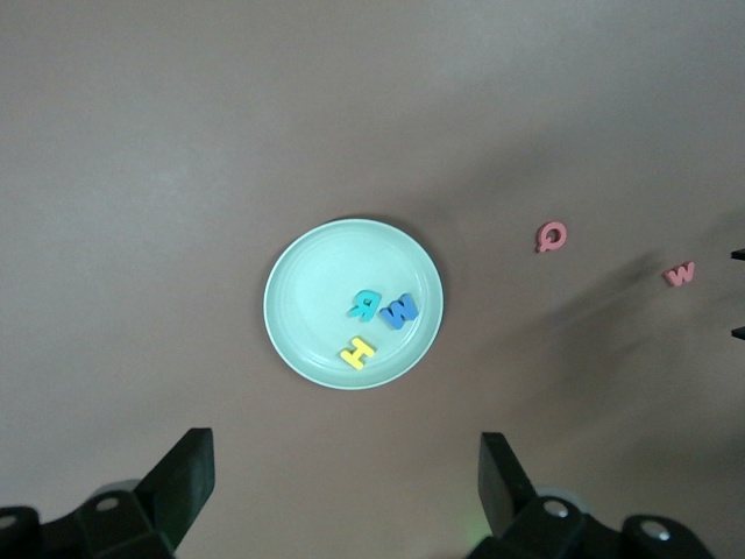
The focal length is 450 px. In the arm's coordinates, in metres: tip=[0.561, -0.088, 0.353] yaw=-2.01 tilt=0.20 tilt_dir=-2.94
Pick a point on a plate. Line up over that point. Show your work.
Plate: pixel (327, 282)
Going straight down, the gripper lands at: (329, 264)
Error right in the picture: about -0.003 m
Error up in the picture: about -0.020 m
Picture right, in the arm's axes = (cos(yaw), sin(yaw)) = (cos(-2.01), sin(-2.01)) = (-0.425, -0.905)
Picture up, in the arm's axes = (-sin(yaw), cos(yaw)) = (0.905, -0.425)
Move = error right * picture right + error up * picture up = -0.003 * (-0.425, -0.905) + (-0.020) * (0.905, -0.425) = (-0.017, 0.011) m
Target = tip + move = (0.561, -0.088) + (-0.017, 0.011) = (0.544, -0.077) m
Distance to move = sqrt((-0.017)^2 + 0.011^2) = 0.02025 m
Lined up already (within 0.02 m)? 0.02025 >= 0.02, so no
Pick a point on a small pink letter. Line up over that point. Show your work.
Small pink letter: pixel (550, 241)
Going straight down, the gripper lands at: (329, 264)
Error right in the picture: about 0.259 m
Error up in the picture: about 0.018 m
Picture right, in the arm's axes = (cos(yaw), sin(yaw)) = (cos(-2.01), sin(-2.01)) = (-0.425, -0.905)
Picture up, in the arm's axes = (-sin(yaw), cos(yaw)) = (0.905, -0.425)
Move = error right * picture right + error up * picture up = 0.259 * (-0.425, -0.905) + 0.018 * (0.905, -0.425) = (-0.094, -0.242) m
Target = tip + move = (0.561, -0.088) + (-0.094, -0.242) = (0.467, -0.330) m
Distance to move = sqrt((-0.094)^2 + (-0.242)^2) = 0.260 m
Lined up already (within 0.02 m)? 0.260 >= 0.02, so no
